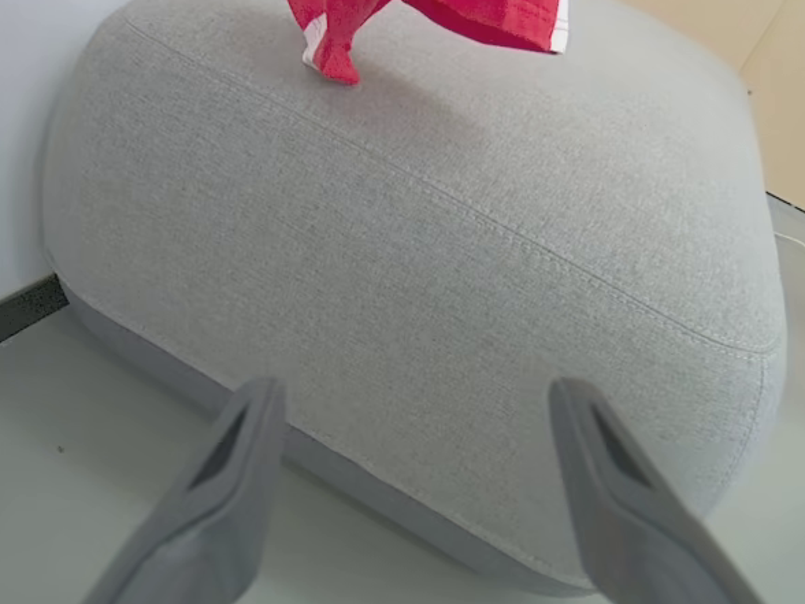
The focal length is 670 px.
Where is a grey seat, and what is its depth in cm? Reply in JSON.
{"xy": [433, 226], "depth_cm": 42.2}
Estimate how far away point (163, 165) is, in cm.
46.0
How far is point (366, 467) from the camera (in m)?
0.523
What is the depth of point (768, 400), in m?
0.433
